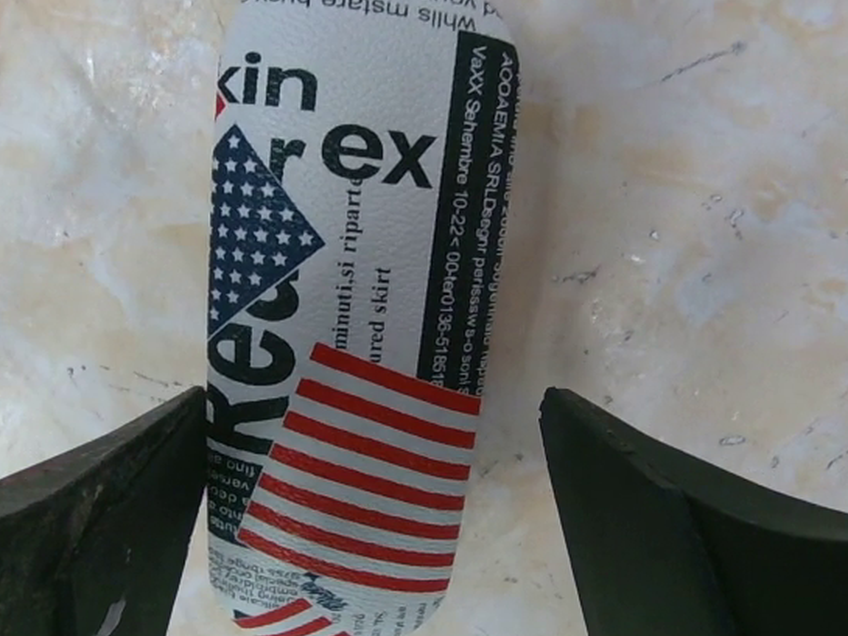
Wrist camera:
1. Tell the distance of the fingers tips to the flag-printed case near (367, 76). I need it in centimeters. No need to be exact. Number only.
7
